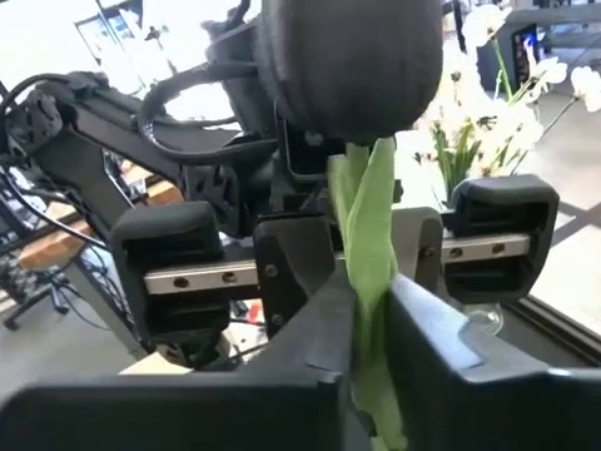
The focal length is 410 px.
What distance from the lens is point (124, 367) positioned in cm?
213.7

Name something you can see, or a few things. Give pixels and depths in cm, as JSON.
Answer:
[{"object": "dark tulip", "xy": [351, 63], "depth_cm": 8.3}]

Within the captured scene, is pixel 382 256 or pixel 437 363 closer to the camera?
pixel 437 363

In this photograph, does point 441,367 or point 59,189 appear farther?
point 59,189

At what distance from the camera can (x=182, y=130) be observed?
0.330 meters

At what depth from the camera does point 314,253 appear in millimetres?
152

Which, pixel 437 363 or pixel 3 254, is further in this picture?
pixel 3 254

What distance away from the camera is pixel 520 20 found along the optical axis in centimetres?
299.7

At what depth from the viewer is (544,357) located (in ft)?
1.404

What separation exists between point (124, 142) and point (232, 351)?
0.345 meters

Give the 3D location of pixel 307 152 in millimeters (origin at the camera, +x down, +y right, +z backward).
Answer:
(-32, 3, -180)

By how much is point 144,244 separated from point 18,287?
176.9 centimetres

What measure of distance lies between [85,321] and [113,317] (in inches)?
53.12

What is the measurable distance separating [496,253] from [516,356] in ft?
0.427

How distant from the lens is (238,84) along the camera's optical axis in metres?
0.226

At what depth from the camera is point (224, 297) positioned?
18.9 centimetres

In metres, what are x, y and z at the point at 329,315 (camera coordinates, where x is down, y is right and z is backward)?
(0.017, 0.006, -0.077)

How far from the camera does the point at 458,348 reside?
0.206 ft
